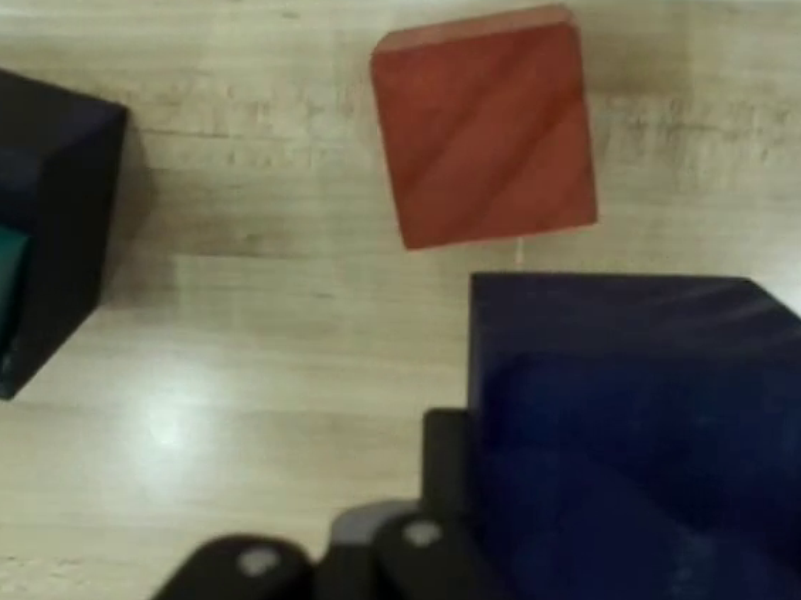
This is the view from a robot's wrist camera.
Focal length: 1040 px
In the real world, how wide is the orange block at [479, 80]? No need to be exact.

5 centimeters

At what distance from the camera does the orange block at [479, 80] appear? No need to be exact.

24 centimeters

